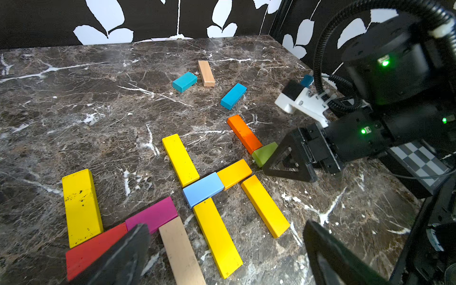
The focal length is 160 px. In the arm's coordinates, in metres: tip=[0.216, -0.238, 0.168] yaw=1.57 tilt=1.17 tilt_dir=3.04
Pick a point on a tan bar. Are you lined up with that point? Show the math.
Tan bar: pixel (181, 249)
Spot straight below the gripper: (198, 256)
Offset right in the image: about -0.023 m
Offset up in the image: about 0.005 m
Image right, in the arm's axes = (cos(yaw), sin(yaw)) = (cos(1.57), sin(1.57)) = (0.001, 1.000)
Image up, in the arm's axes = (-sin(yaw), cos(yaw)) = (-1.000, 0.001)
Move = offset right * image right + offset up * image up = -0.023 * (0.001, 1.000) + 0.005 * (-1.000, 0.001) = (-0.005, -0.023) m
New position = tip + move = (0.216, -0.238) + (-0.005, -0.023) = (0.211, -0.261) m
Distance to move = sqrt((-0.005)^2 + (-0.023)^2) = 0.024 m
Lined up (within 0.02 m)? 0.024 >= 0.02, so no
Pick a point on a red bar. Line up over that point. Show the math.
Red bar: pixel (91, 249)
Spot straight below the gripper: (198, 256)
Offset right in the image: about -0.123 m
Offset up in the image: about 0.002 m
Image right, in the arm's axes = (cos(yaw), sin(yaw)) = (cos(1.57), sin(1.57)) = (0.001, 1.000)
Image up, in the arm's axes = (-sin(yaw), cos(yaw)) = (-1.000, 0.001)
Move = offset right * image right + offset up * image up = -0.123 * (0.001, 1.000) + 0.002 * (-1.000, 0.001) = (-0.002, -0.123) m
New position = tip + move = (0.216, -0.238) + (-0.002, -0.123) = (0.214, -0.361) m
Distance to move = sqrt((-0.002)^2 + (-0.123)^2) = 0.123 m
Lined up to begin with (within 0.02 m)? 0.123 >= 0.02, so no
